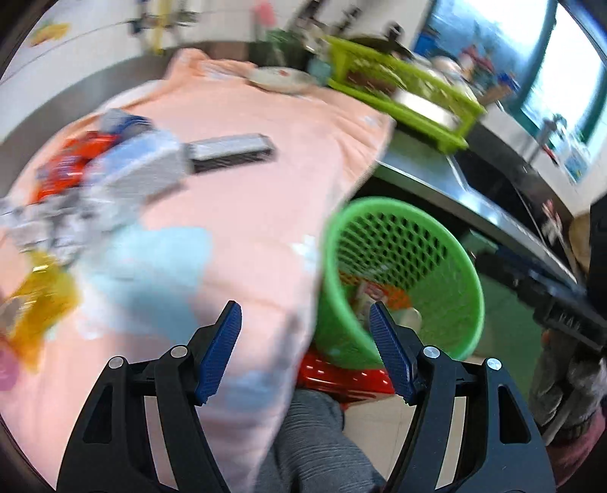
Give the depth of the point at column 382, row 314 relative to the camera.

around 10.2 cm

Give the depth of the point at column 218, row 311 relative to the camera.

around 16.7 cm

Give the depth of the point at column 316, row 347 relative to the camera.

around 42.4 cm

